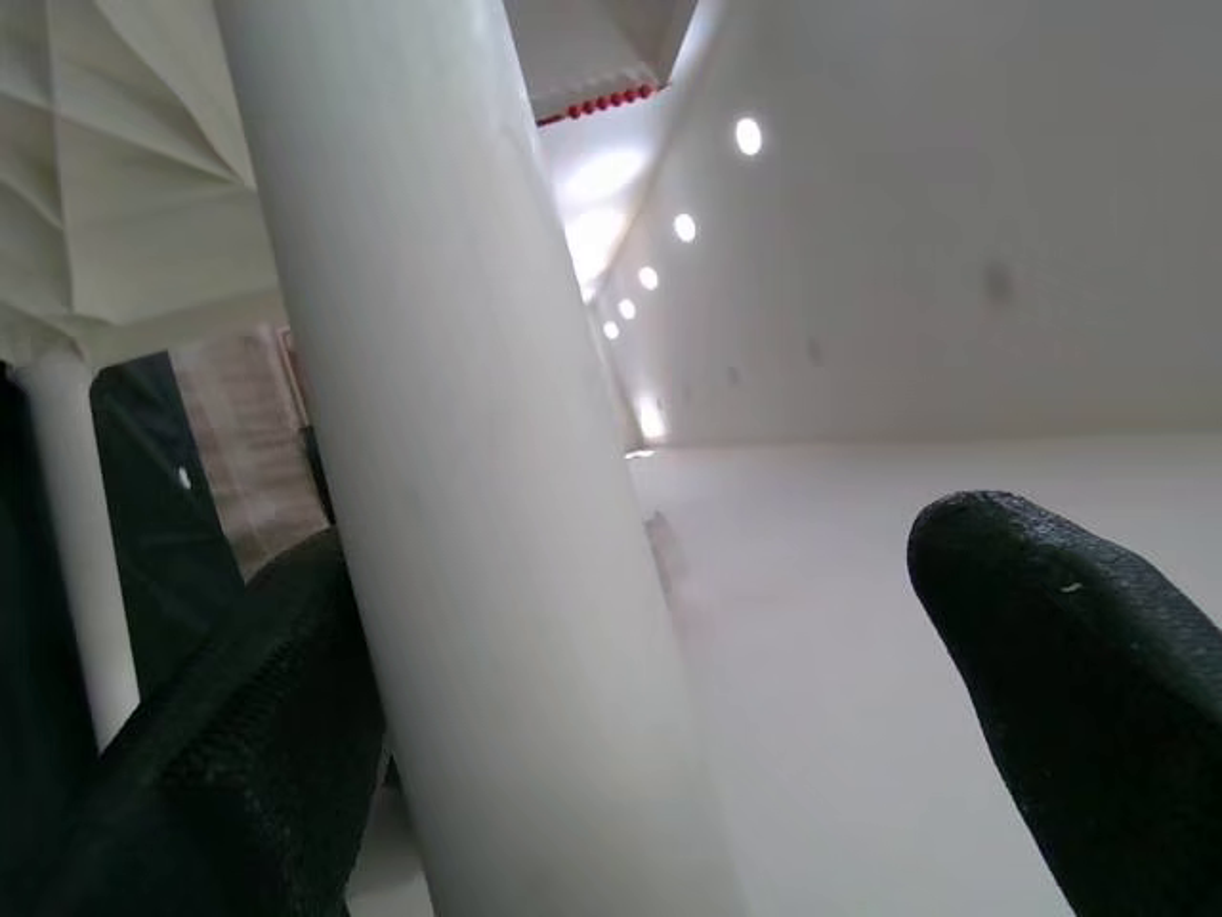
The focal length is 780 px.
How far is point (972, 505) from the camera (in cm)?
9.0
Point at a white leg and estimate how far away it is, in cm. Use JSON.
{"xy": [506, 581], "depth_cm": 6.7}
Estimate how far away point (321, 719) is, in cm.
6.6
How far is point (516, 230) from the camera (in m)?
0.069
